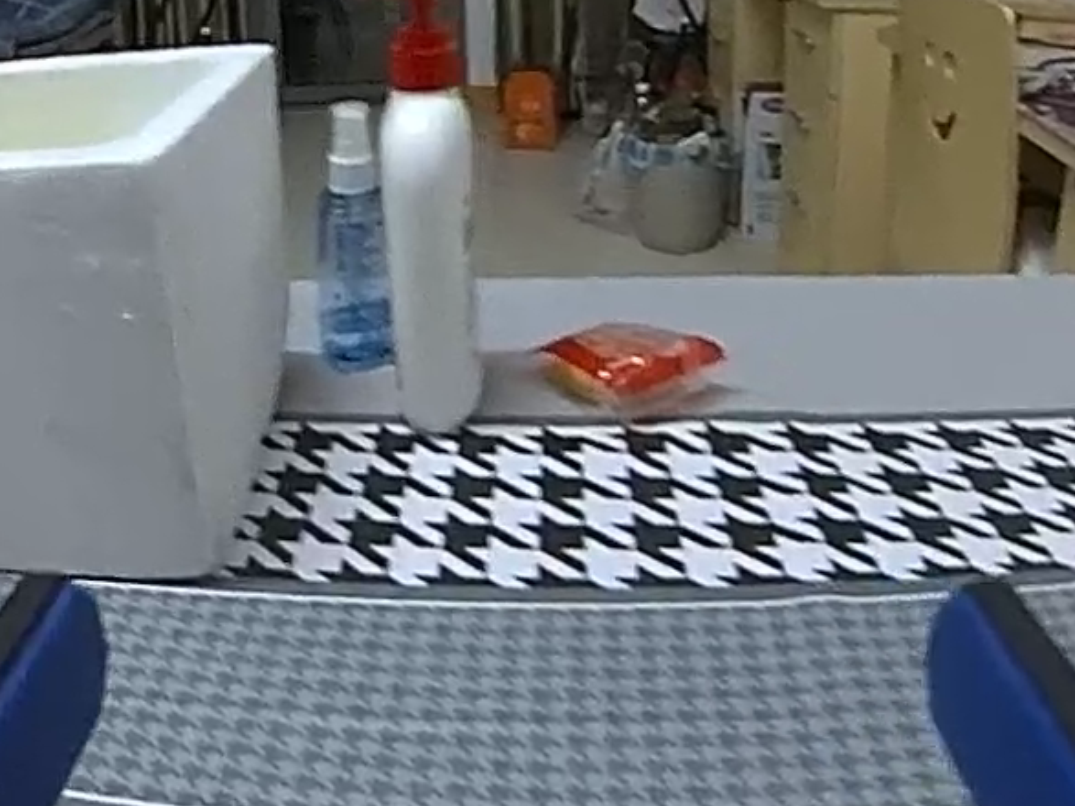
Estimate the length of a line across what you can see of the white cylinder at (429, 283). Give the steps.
Actual size: about 14.7 cm
Endpoints: (424, 91), (434, 432)
Size in pixels = sqrt((434 - 424)^2 + (432 - 91)^2) = 341 px
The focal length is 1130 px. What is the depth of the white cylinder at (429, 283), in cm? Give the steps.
Distance from the camera = focal length * actual size / size in pixels = 1130 * 14.7 / 341 = 48.7 cm
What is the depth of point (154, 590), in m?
0.387
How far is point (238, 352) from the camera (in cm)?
43.1
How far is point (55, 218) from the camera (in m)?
0.334
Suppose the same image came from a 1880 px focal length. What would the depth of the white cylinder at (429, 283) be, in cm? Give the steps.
Distance from the camera = focal length * actual size / size in pixels = 1880 * 14.7 / 341 = 81.0 cm
